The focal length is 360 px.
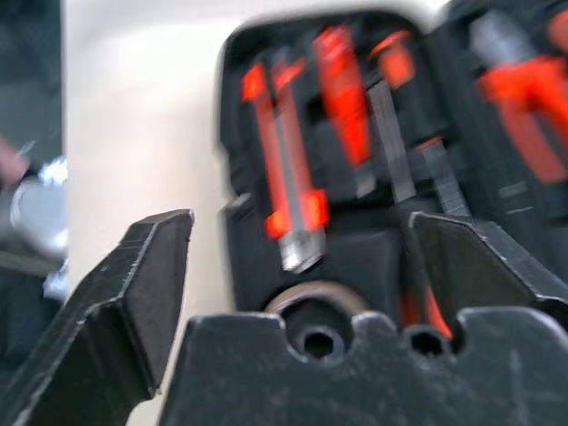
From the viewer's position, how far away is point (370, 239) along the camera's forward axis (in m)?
0.180

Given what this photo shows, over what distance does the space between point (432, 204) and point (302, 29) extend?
0.149 metres

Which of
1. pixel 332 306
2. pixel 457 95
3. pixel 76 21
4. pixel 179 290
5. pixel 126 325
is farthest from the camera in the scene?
pixel 76 21

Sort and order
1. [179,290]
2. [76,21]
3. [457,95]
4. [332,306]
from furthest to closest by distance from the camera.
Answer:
[76,21] → [457,95] → [332,306] → [179,290]

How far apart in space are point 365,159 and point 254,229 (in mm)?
73

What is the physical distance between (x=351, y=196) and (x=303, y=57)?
0.342ft

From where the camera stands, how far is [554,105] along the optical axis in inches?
8.07

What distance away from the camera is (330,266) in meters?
0.177

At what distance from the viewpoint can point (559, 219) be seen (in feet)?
0.576

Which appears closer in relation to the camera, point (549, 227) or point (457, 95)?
point (549, 227)

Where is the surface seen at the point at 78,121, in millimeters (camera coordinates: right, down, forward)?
(-144, -64, 249)

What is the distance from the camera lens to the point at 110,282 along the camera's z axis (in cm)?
6.1

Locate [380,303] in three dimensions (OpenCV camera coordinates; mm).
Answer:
(44, 41, 165)

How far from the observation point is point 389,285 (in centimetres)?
16.9

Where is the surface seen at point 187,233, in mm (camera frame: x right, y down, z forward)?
(-27, 6, 101)

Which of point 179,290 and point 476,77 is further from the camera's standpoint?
point 476,77

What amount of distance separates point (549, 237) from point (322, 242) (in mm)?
106

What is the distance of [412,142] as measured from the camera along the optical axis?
203 mm

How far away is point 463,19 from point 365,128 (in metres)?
0.116

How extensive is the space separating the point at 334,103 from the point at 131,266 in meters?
0.180

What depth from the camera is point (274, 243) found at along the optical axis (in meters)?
0.181

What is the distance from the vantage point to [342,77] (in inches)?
8.87

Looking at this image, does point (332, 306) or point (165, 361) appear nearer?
point (165, 361)
